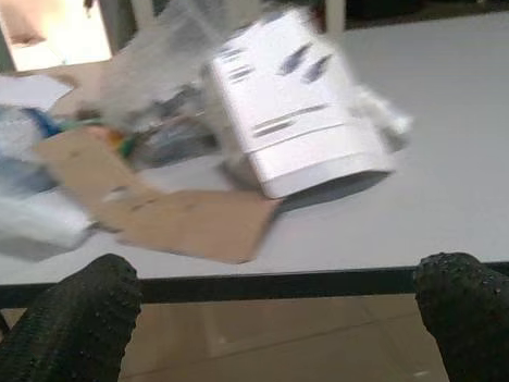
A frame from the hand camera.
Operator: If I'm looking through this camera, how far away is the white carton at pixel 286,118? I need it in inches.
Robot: 10.3 in
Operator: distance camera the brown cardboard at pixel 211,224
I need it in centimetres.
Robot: 24.5 cm
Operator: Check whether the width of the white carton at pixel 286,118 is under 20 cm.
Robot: yep
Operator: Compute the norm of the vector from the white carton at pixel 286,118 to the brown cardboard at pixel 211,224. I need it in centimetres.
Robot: 7.8 cm
